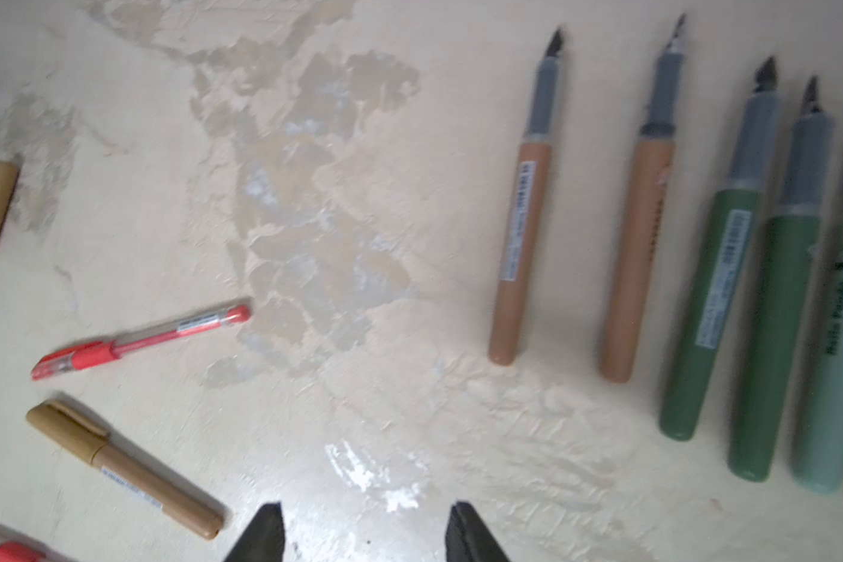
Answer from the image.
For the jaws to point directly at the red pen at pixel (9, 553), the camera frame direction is down.
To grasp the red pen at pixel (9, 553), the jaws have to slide left.
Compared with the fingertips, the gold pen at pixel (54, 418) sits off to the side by 17.6 centimetres left.
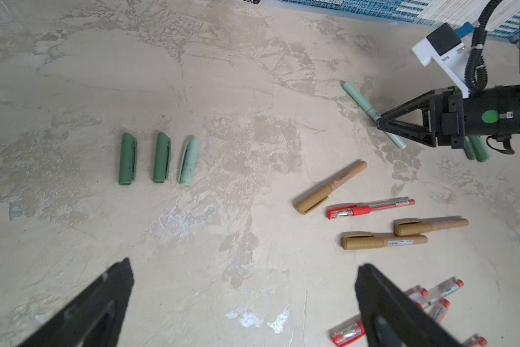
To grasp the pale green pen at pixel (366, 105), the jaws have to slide right.
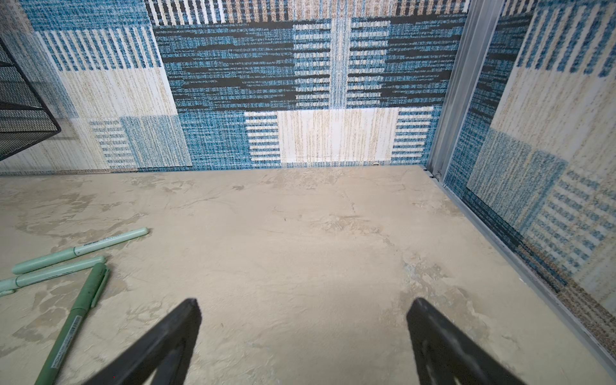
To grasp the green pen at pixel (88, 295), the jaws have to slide left.
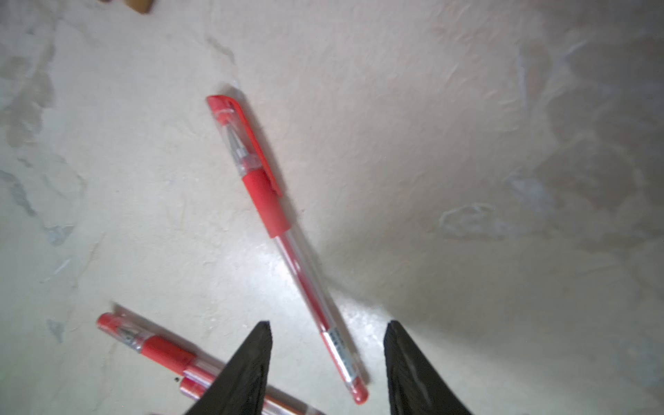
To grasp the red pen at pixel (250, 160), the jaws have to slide left.
